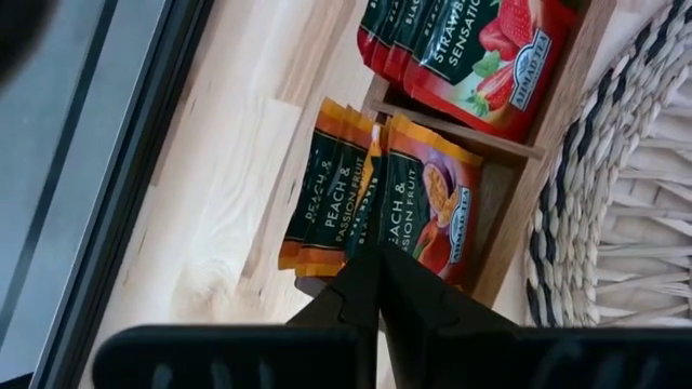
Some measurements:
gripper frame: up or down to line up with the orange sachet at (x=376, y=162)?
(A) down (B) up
(B)
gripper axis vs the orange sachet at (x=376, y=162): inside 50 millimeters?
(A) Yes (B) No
(A)
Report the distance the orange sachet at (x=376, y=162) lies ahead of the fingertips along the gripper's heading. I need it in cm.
2.5 centimeters
